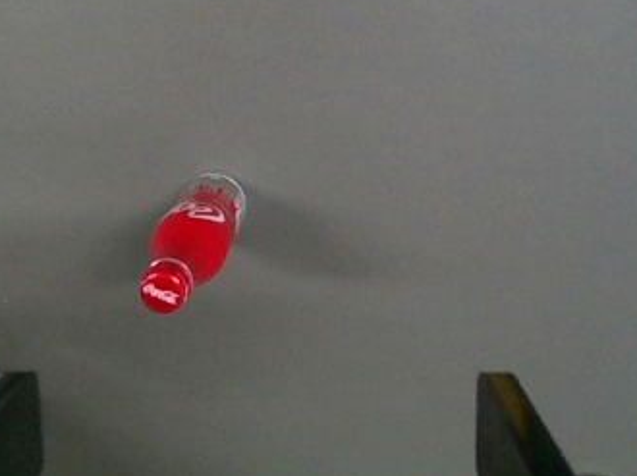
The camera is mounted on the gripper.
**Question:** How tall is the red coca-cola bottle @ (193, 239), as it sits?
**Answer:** approx. 19.0cm

